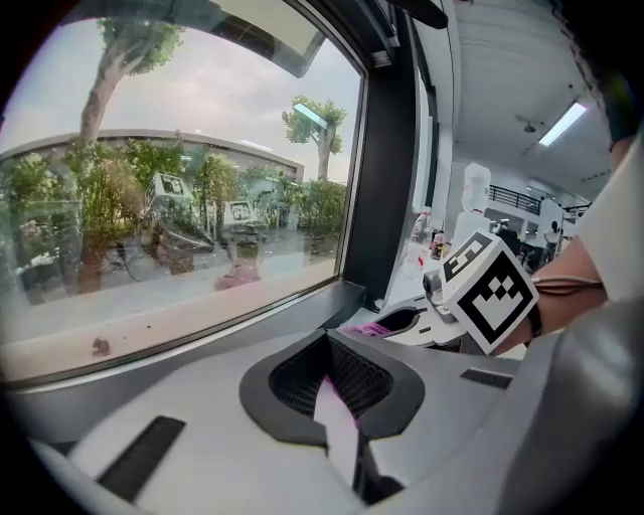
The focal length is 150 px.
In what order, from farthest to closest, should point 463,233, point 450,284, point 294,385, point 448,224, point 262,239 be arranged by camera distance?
point 448,224
point 463,233
point 262,239
point 450,284
point 294,385

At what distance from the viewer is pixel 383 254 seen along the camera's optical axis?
1.007 feet

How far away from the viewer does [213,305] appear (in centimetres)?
17.5

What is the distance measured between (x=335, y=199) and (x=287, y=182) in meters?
0.127

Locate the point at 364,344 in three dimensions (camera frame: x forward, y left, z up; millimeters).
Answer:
(80, -25, -52)

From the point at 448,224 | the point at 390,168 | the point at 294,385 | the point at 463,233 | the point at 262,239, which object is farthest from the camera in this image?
the point at 448,224

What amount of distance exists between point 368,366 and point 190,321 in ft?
0.693

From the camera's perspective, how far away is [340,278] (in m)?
0.379

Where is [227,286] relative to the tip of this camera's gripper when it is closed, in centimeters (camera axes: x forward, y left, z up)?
(7.8, 13.9, 1.3)

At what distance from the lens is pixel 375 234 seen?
311 millimetres

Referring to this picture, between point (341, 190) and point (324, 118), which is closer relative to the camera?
point (324, 118)

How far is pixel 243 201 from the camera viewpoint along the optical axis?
0.582ft

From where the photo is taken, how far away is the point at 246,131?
0.147m

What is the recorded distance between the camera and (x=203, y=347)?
0.137m

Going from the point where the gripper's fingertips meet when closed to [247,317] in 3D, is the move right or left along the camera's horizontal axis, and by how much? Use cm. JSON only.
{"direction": "left", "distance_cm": 12.0}

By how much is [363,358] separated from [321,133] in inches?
12.86

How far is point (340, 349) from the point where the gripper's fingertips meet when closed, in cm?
2.6

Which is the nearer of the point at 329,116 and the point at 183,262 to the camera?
the point at 183,262

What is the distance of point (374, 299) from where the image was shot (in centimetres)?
33.3

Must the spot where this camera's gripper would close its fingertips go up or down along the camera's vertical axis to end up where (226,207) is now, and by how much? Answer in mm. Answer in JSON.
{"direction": "up", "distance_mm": 114}

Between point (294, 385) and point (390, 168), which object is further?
point (390, 168)

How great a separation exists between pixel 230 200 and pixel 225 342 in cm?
17.6

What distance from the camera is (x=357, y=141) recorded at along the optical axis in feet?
0.976

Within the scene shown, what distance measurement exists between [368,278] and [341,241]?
10.7cm

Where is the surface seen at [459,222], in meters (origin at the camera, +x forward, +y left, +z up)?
(1.206, -1.372, 0.341)

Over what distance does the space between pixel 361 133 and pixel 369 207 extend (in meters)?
0.181

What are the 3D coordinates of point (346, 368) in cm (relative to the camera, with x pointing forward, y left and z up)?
(7.8, -1.4, -6.7)
